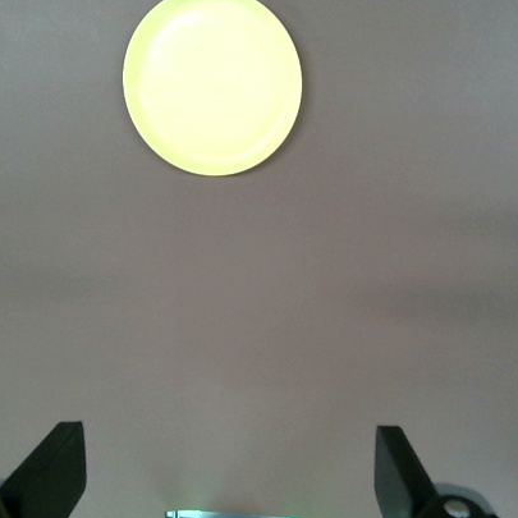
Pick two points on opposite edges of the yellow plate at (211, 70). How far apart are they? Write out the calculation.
Physical size: about 18.4 cm
Edges: (123, 81), (301, 81)
Size in the image = 301 - 123 = 178 px
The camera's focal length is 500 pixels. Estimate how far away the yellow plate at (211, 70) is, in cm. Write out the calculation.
Distance = focal length * physical size / size in the image = 500 * 18.4 / 178 = 51.7 cm
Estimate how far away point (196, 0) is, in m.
0.49
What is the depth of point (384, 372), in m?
0.62
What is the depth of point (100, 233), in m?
0.58
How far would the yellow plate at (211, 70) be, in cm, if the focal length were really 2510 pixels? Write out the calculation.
Distance = focal length * physical size / size in the image = 2510 * 18.4 / 178 = 259.5 cm
